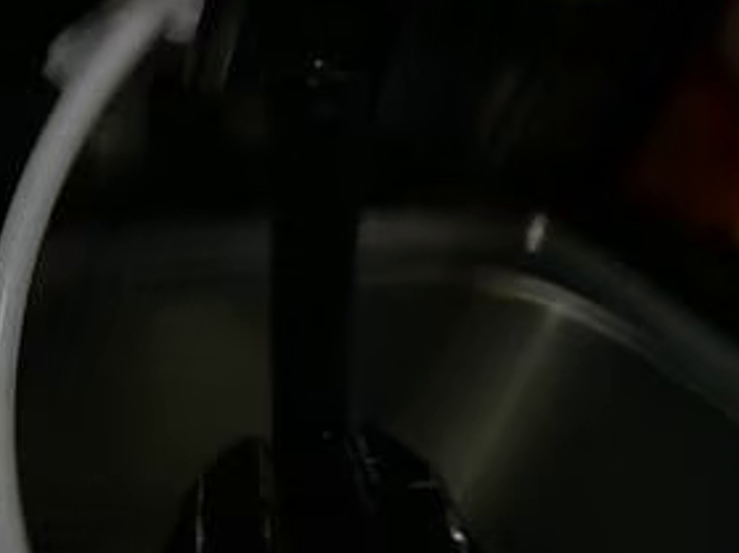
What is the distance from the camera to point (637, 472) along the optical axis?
1.834 ft

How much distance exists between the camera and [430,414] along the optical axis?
0.584 m

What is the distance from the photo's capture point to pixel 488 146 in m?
0.598

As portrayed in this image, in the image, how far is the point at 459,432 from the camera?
0.591m

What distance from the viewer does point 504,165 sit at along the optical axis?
24.09 inches

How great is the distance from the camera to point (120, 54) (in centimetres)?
29.8

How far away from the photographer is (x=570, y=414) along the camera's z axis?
22.70 inches

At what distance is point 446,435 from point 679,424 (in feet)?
0.386

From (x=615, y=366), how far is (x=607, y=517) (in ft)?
0.253

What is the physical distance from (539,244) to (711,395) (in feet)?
0.401

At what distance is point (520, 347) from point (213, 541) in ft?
1.647

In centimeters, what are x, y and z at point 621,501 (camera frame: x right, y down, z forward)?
(12.5, 11.4, 56.2)

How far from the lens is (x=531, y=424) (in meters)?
0.583

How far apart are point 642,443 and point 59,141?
36.8 cm

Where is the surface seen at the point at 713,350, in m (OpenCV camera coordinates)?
(0.166, 0.037, 0.555)

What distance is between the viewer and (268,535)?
8.5 cm

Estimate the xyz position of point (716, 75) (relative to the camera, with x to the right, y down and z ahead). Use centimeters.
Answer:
(18.1, -10.6, 61.2)
